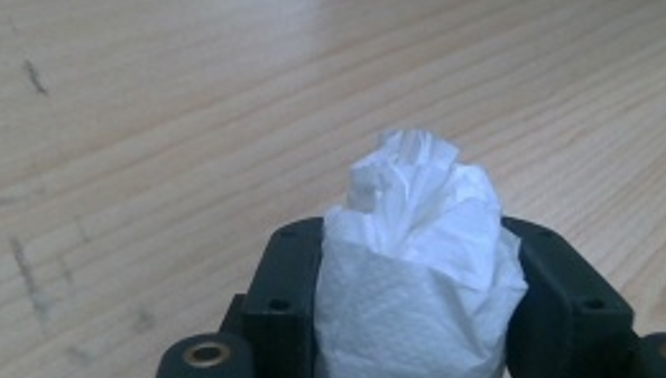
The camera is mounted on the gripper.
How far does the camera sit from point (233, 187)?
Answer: Approx. 17.1 centimetres.
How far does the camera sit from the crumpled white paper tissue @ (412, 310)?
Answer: Approx. 7.9 centimetres.
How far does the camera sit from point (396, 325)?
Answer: Approx. 7.9 centimetres.
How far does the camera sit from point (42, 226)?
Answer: Approx. 16.0 centimetres.
